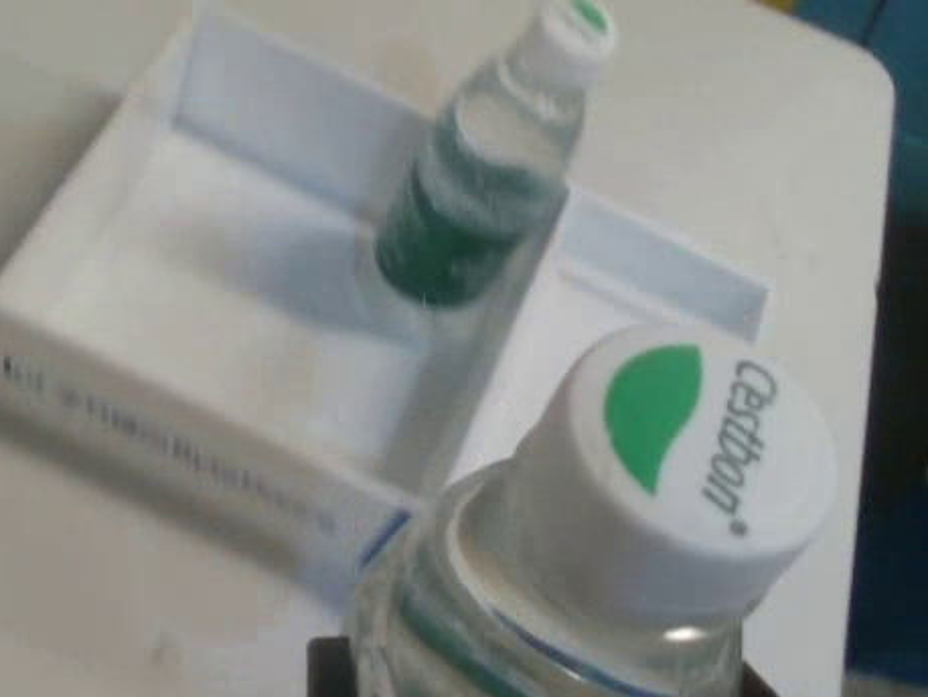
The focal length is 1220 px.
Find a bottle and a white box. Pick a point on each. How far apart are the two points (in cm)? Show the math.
Bottle: pixel (485, 181), depth ≈ 50.1 cm
White box: pixel (175, 319), depth ≈ 57.8 cm
Gap across the image ≈ 14.1 cm
Depth gap = 57.8 − 50.1 = 7.7 cm
Distance = √(gap across the image² + depth gap²) = √(14.1² + 7.7²) = 16.1 cm
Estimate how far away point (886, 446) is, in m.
1.303
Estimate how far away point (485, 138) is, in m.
0.492
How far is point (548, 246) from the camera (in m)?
0.568
